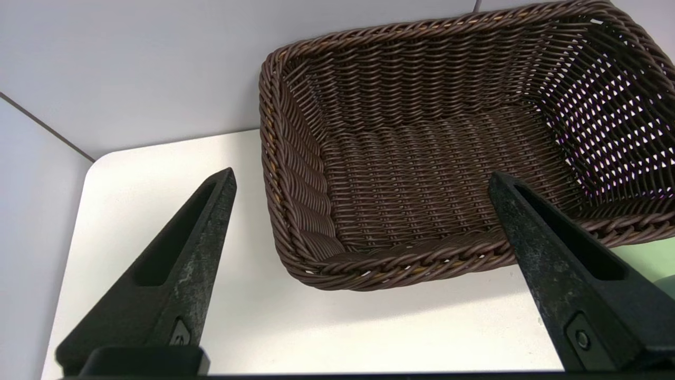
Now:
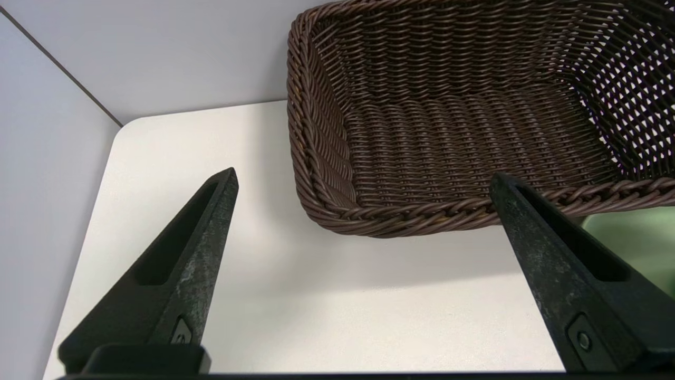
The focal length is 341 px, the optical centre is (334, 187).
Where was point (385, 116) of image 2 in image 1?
[360, 144]
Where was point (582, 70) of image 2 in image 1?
[547, 94]
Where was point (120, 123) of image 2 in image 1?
[92, 159]
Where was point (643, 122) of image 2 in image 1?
[603, 148]
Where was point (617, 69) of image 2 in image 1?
[578, 95]
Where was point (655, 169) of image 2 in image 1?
[614, 193]
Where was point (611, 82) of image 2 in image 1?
[574, 106]
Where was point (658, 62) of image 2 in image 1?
[614, 92]
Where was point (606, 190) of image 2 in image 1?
hidden
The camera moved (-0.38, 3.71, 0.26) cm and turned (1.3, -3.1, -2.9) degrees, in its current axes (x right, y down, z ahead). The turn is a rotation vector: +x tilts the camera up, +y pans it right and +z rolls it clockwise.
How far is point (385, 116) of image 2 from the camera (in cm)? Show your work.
Same point in image 1: (360, 144)
Lens distortion: small
Without the rotation = (360, 144) rotated by (-1.3, 3.1, 2.9) degrees = (381, 153)
Shift in y = 153 - 116 = 37 px
Pixels from centre = 153 - 187 = -34 px
Depth = (focal length * move down - pixels from centre * move ahead) / shift = (341 * 3.71 - (-34) * 0.26) / 37 = (1265.11 - (-8.84)) / 37 = 1273.95 / 37 = 34.4 cm
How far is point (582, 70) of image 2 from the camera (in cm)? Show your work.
Same point in image 1: (547, 94)
Lens distortion: small
Without the rotation = (547, 94) rotated by (-1.3, 3.1, 2.9) degrees = (577, 111)
Shift in y = 111 - 70 = 41 px
Pixels from centre = 111 - 187 = -76 px
Depth = (focal length * move down - pixels from centre * move ahead) / shift = (341 * 3.71 - (-76) * 0.26) / 41 = (1265.11 - (-19.76)) / 41 = 1284.87 / 41 = 31.3 cm
